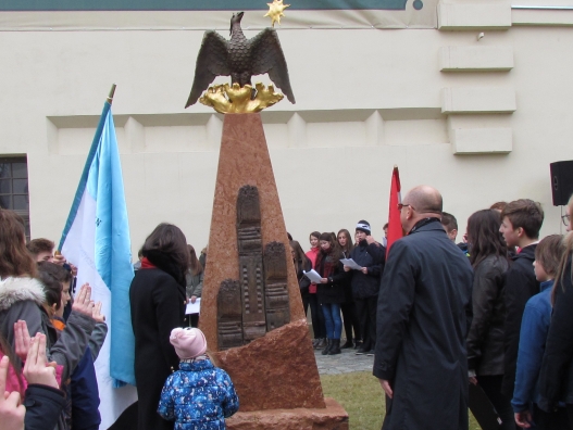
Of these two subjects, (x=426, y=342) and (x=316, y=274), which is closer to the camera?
(x=426, y=342)

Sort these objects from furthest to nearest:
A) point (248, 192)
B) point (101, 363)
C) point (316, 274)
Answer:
point (316, 274) > point (248, 192) > point (101, 363)

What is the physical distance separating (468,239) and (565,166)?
7.53 meters

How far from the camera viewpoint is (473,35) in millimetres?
12969

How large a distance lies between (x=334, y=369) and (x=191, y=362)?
6.30m

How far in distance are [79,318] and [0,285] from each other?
0.39 m

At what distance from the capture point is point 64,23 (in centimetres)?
1236

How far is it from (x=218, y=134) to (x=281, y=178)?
1.18 meters

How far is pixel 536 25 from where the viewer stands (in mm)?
13124

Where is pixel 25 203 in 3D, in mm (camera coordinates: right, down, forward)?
(-3935, -164, 12620)

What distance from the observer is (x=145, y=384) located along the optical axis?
203 inches

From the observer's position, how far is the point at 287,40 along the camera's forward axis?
41.5 ft

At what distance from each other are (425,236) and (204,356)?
147 cm

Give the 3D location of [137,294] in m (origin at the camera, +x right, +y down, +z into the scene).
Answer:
(-0.94, 0.51, 5.26)

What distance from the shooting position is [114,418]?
5.21 m

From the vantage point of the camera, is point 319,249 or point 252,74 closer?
point 252,74

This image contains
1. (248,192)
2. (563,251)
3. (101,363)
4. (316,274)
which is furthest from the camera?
(316,274)

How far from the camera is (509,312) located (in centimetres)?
504

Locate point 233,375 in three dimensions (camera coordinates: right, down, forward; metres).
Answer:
(-0.39, 1.18, 6.07)

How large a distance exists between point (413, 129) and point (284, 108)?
2070 mm

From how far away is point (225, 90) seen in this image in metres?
6.71

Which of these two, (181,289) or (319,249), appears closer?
(181,289)

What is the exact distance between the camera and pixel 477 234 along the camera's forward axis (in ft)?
17.8
